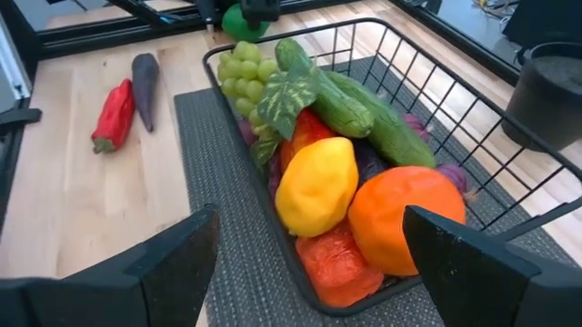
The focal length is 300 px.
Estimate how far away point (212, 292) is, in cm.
27.6
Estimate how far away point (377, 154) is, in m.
0.26
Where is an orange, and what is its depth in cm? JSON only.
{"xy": [386, 218], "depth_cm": 18.1}
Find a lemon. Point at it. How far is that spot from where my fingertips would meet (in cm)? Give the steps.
Where the fingertips would meet: at (317, 215), depth ≈ 10.9 cm
Lemon: at (316, 185), depth ≈ 20.1 cm
Ahead = object depth - fingertip depth = 20.1 - 10.9 = 9.2 cm
Right of the fingertips ≈ 0.8 cm
Down from the fingertips ≈ -0.5 cm
Total distance = √(ahead² + right² + down²) = √(9.2² + 0.8² + (-0.5)²) = 9.2 cm
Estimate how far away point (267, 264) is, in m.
0.29
